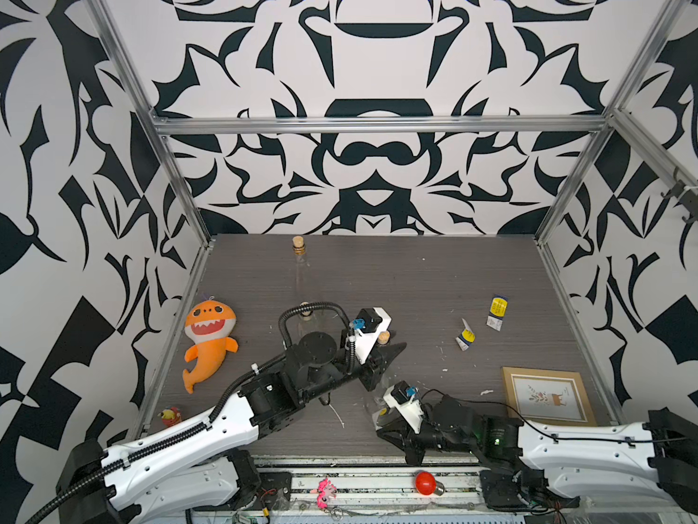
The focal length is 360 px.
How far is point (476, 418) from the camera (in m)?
0.61
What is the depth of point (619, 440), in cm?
48.7
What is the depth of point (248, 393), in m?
0.52
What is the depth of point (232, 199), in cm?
114.1
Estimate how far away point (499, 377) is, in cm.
91.9
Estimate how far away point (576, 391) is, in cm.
88.2
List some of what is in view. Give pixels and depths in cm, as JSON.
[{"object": "pink clip", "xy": [326, 491], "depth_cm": 75.1}, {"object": "red ball knob", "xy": [426, 483], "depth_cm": 73.7}]
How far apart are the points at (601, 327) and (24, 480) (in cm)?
130.4
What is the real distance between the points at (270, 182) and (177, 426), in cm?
80.2
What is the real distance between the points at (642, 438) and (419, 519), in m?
0.46
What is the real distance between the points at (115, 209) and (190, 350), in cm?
37.8
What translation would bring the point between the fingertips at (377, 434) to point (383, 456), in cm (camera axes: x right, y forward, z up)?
1.8, 5.9, -7.5
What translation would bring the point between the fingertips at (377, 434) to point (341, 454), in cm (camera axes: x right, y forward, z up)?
-7.9, 6.5, -7.4
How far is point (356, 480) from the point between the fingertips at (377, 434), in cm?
12.8
